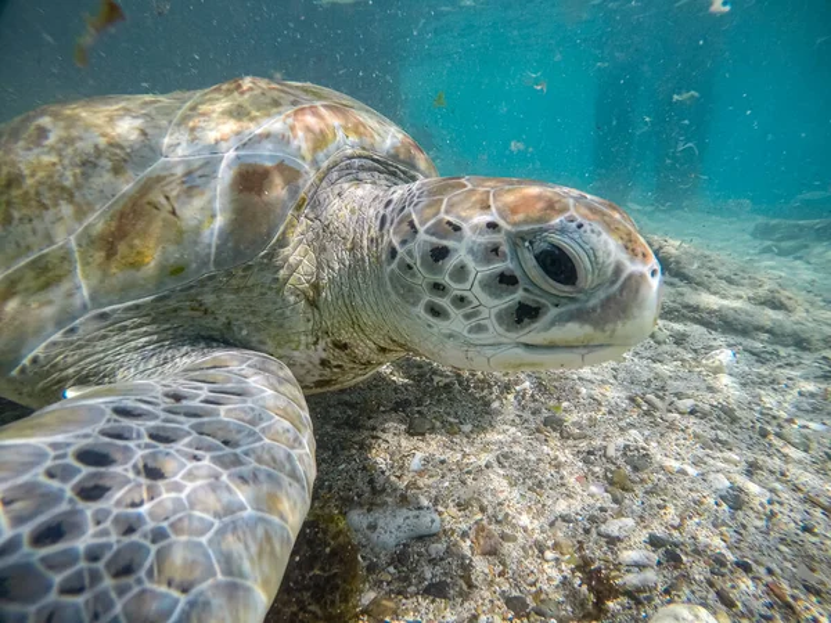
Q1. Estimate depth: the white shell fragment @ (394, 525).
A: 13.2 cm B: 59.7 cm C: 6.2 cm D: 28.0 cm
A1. D

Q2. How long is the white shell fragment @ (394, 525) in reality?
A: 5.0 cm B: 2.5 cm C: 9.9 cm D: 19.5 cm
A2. A

